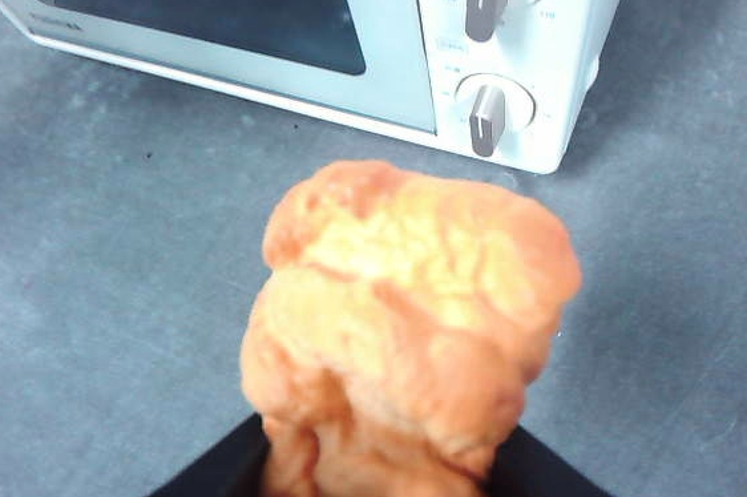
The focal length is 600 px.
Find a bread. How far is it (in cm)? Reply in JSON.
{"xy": [398, 354], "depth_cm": 8.3}
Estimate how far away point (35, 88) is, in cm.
44.4
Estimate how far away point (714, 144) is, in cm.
33.4
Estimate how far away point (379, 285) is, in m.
0.089
